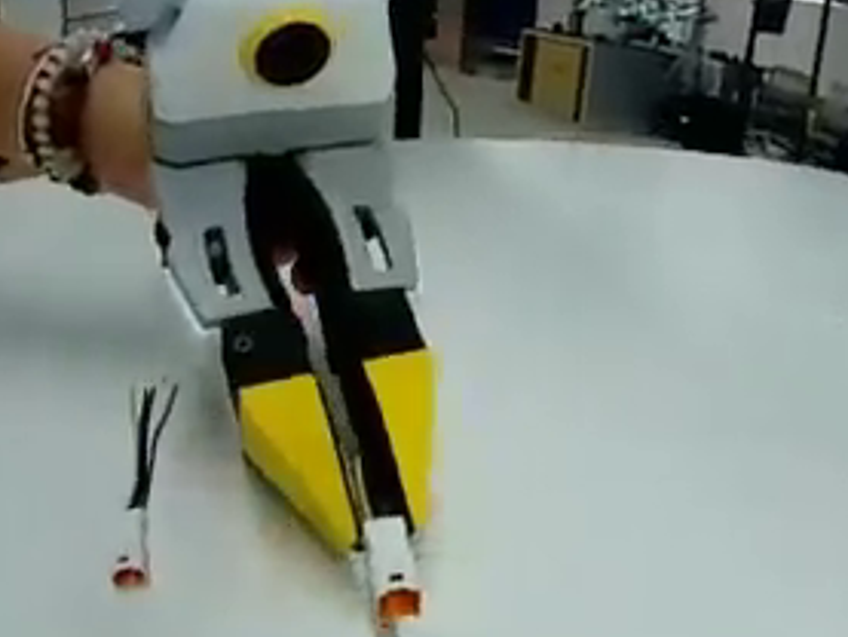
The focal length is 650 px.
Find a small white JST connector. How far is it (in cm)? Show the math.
Position in the image: (384, 537)
Opposite edges: (379, 518), (401, 619)
Size in pixels = sqrt((401 - 379)^2 + (619 - 518)^2) = 103 px
Real size ≈ 2.8 cm
Depth = focal length * real size / size in pixels = 650 * 2.8 / 103 = 17.7 cm
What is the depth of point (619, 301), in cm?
34.4
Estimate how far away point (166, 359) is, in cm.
27.3
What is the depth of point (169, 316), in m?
0.304
